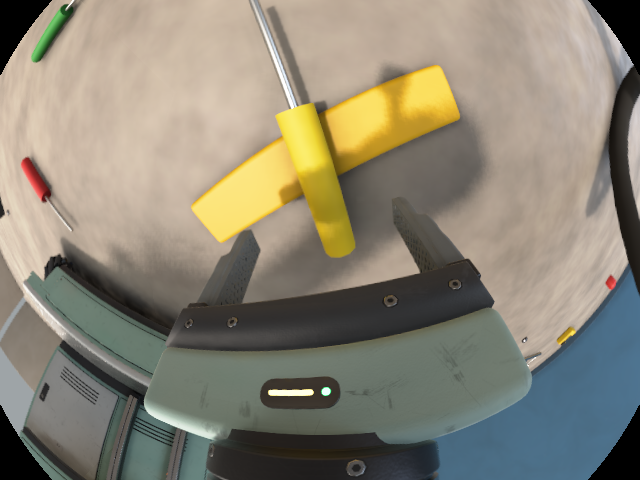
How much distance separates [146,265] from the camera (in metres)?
0.278

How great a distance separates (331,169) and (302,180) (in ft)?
0.082

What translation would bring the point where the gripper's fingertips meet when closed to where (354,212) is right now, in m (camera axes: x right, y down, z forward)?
(0.036, -0.019, 0.077)

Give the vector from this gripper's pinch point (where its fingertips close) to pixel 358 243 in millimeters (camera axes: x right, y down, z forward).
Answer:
(44, 14, 99)

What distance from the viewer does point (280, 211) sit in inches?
9.00

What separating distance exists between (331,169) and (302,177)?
24 millimetres

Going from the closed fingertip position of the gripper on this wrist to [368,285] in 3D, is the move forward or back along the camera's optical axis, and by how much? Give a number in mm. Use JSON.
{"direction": "back", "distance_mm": 87}

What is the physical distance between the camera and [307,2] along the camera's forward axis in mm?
109

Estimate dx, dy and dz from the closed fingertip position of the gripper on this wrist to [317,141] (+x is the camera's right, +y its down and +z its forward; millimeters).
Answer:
(-3, -64, -1)

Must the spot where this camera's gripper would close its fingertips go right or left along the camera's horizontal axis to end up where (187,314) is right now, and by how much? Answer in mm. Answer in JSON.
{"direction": "left", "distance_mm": 54}

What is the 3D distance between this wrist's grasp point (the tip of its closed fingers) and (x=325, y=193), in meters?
0.034

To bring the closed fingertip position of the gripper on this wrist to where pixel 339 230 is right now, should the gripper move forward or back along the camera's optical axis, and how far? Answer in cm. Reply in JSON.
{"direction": "forward", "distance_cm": 4.0}

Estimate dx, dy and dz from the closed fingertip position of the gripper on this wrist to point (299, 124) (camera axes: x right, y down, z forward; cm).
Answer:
(-1.6, -7.4, -1.1)

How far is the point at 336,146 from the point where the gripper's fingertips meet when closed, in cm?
7.9

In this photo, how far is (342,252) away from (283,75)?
0.535ft

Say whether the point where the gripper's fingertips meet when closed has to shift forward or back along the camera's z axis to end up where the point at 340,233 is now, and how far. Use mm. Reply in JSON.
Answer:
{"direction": "forward", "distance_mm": 41}

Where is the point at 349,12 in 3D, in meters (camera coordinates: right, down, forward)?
(0.026, -0.203, 0.115)

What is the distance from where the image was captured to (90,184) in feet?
0.633

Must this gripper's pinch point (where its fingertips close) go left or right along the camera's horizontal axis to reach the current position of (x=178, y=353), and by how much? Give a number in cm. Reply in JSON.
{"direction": "left", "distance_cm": 4.9}

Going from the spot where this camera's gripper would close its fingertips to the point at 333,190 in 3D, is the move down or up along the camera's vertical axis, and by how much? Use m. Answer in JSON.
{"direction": "up", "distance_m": 0.030}
